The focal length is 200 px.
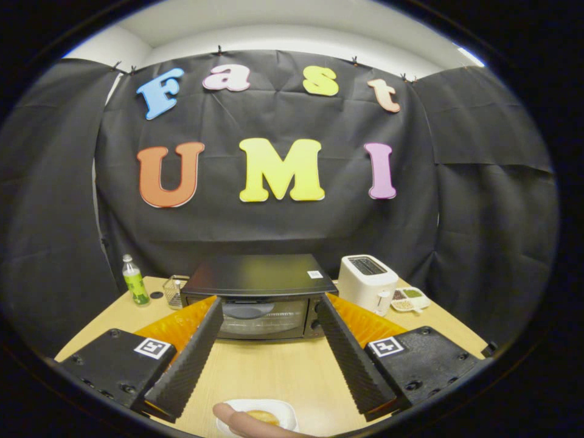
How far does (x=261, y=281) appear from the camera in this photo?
1.321 feet

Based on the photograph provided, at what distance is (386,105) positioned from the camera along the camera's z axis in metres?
0.80

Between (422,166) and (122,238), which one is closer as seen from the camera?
(122,238)

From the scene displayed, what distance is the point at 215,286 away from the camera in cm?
36.5

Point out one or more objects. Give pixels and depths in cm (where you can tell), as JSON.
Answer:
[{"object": "oven", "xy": [260, 305], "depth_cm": 33.8}, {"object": "plate", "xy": [286, 412]}]

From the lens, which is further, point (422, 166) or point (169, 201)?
point (422, 166)

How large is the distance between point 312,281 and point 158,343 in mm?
383

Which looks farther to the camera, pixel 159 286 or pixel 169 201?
pixel 169 201

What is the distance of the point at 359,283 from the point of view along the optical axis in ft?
1.53

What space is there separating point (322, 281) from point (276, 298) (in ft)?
0.37

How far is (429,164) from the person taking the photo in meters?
0.86

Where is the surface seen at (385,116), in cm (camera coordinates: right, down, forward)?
(52.4, -62.6, 81.6)

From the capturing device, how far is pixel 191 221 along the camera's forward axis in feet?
2.29

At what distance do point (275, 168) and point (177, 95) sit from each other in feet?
2.26

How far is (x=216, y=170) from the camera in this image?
0.72m

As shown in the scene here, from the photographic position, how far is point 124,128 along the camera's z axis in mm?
569

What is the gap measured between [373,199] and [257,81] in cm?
86.4

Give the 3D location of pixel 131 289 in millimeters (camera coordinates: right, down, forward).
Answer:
(-492, 254, 414)
